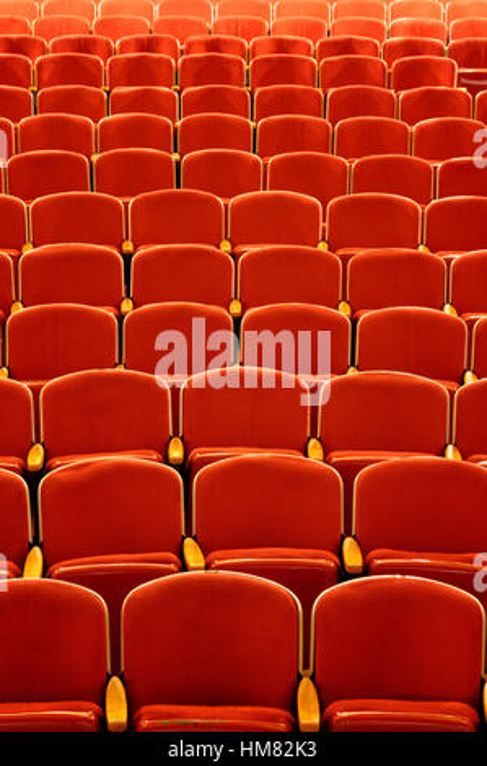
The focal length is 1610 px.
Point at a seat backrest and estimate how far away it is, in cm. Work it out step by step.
Pixel: (210, 641)
Edges: (122, 639), (298, 642)
Span in the image = √((298 − 122)² + (642 − 639)²) = 176 px
Actual span ≈ 50.8 cm
Distance = focal length × actual span / span in the image = 1610 × 50.8 / 176 = 464.7 cm
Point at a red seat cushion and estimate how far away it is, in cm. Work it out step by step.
Pixel: (210, 719)
Edges: (132, 719), (293, 719)
Span in the image = 293 − 132 = 161 px
Actual span ≈ 44.5 cm
Distance = focal length × actual span / span in the image = 1610 × 44.5 / 161 = 445.0 cm
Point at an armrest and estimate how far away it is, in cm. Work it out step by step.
Pixel: (116, 706)
Edges: (114, 677), (118, 730)
Span in the image = √((118 − 114)² + (730 − 677)²) = 53 px
Actual span ≈ 15.2 cm
Distance = focal length × actual span / span in the image = 1610 × 15.2 / 53 = 461.7 cm
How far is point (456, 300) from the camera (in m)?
6.842
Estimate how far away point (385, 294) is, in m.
6.786
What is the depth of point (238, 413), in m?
5.789
